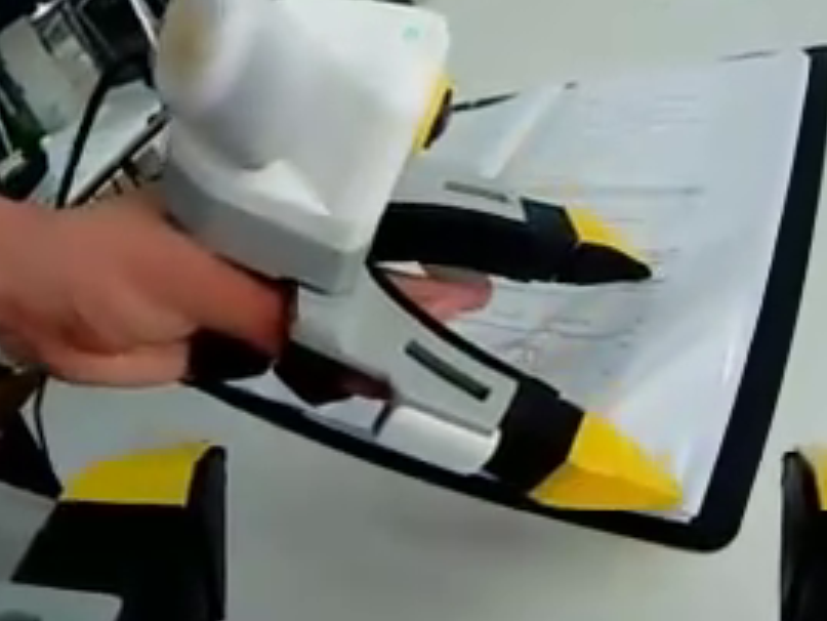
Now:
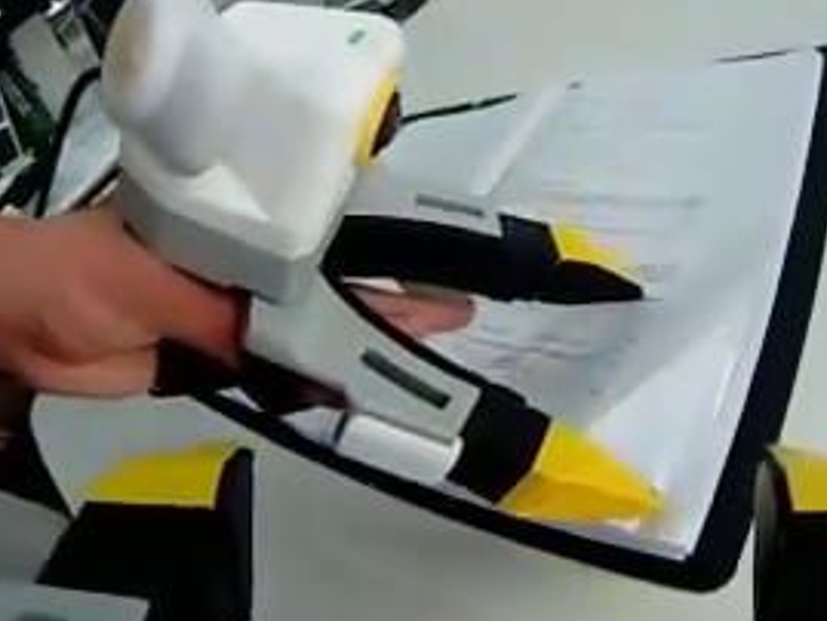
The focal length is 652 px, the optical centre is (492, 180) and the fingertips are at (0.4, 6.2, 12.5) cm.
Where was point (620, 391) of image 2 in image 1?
[637, 376]
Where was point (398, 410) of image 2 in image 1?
[441, 401]
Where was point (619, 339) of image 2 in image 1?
[627, 320]
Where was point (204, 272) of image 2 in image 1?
[252, 262]
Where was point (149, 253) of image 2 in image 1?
[193, 243]
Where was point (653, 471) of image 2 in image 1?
[672, 461]
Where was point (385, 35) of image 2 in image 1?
[436, 32]
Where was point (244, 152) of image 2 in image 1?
[307, 145]
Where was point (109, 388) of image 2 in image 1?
[136, 378]
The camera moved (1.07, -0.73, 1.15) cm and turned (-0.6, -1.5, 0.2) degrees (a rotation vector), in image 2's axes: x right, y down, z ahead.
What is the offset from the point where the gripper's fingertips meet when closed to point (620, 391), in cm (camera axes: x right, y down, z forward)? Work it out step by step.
In image 1: (637, 376)
Lens distortion: too large to triangulate
Estimated depth ≈ 22.6 cm
Right of the camera ≈ 4.7 cm
Down from the camera ≈ 7.7 cm
Offset = (right, down, depth) - fingertips = (4.7, 7.7, 22.6) - (0.4, 6.2, 12.5) = (4.3, 1.5, 10.1) cm
Is that point where the fingertips would close? no
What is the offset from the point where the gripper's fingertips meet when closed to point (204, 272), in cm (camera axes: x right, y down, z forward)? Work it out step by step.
In image 1: (252, 262)
Lens distortion: too large to triangulate
Estimated depth ≈ 16.3 cm
Right of the camera ≈ -7.8 cm
Down from the camera ≈ 2.5 cm
Offset = (right, down, depth) - fingertips = (-7.8, 2.5, 16.3) - (0.4, 6.2, 12.5) = (-8.2, -3.7, 3.8) cm
Is that point where the fingertips would close? no
